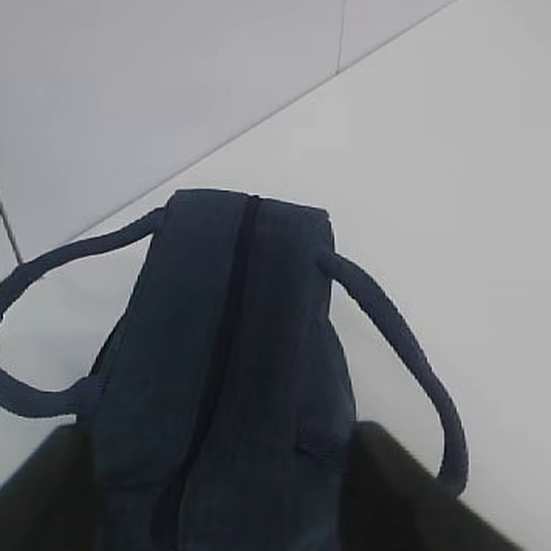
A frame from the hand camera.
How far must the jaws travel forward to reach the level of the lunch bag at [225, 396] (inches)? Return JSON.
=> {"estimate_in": 8.2}
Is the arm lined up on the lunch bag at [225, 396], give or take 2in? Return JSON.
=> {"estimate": false}
